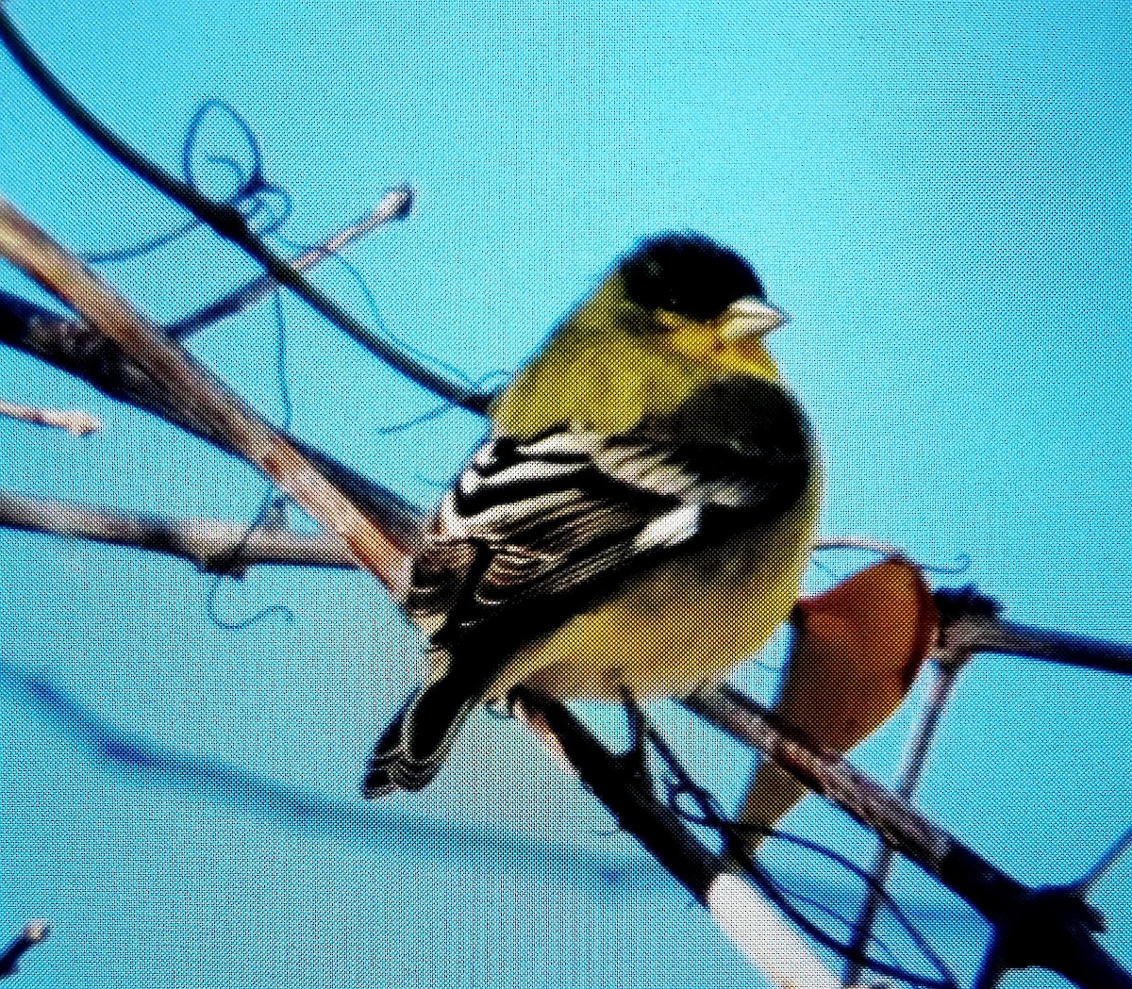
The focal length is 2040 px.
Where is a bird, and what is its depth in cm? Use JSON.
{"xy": [616, 508], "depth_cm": 31.3}
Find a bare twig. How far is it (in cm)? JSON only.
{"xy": [905, 792], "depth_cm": 30.5}
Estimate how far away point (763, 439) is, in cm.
33.3
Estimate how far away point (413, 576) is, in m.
0.295
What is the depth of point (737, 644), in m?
0.318
